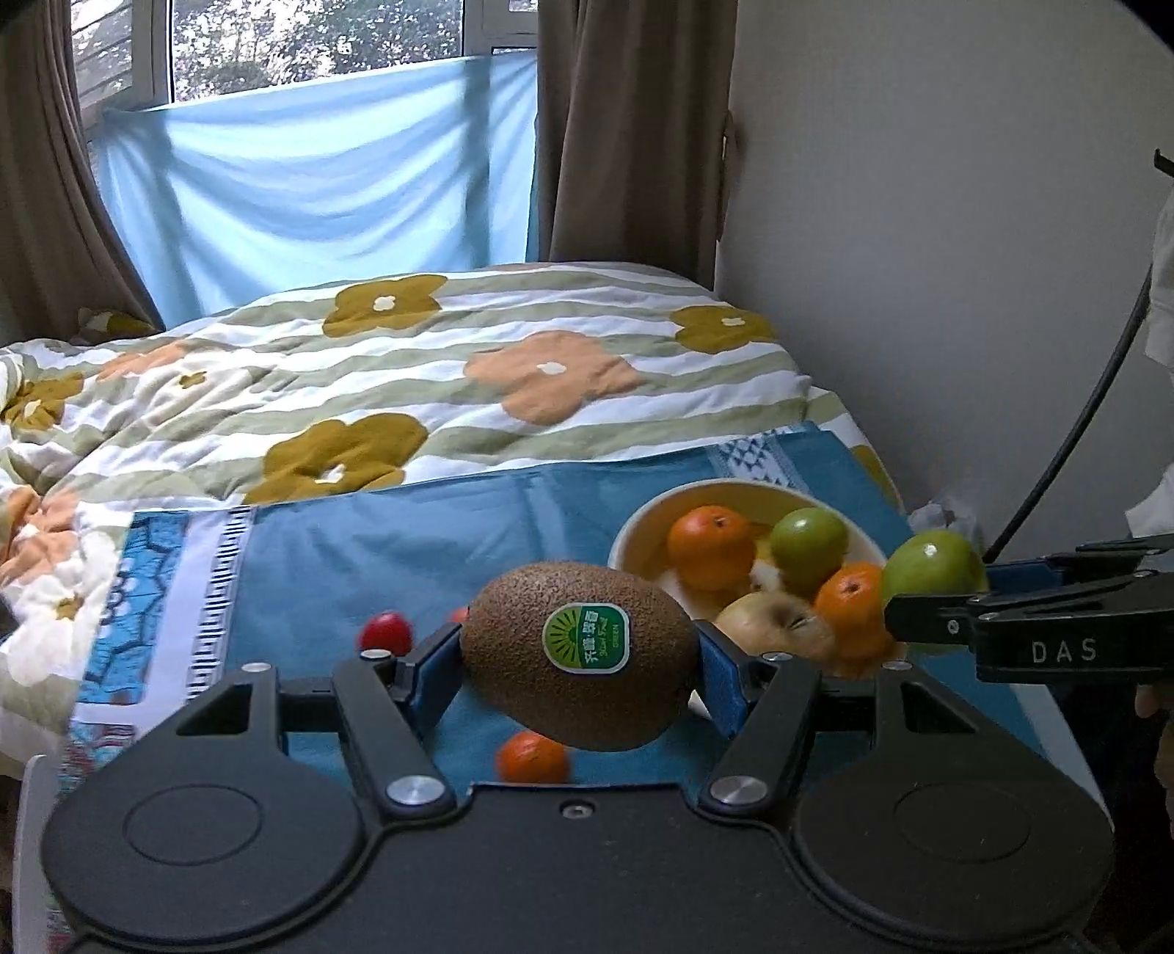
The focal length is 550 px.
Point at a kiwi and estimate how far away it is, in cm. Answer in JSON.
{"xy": [585, 654], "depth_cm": 12.0}
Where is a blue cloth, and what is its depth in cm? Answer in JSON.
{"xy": [234, 200], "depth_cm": 112.1}
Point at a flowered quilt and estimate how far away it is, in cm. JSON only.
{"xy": [385, 382], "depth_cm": 86.6}
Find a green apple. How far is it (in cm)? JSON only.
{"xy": [808, 541], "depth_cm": 33.2}
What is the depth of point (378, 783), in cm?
6.1
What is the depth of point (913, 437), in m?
0.909
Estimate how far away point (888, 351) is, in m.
0.921
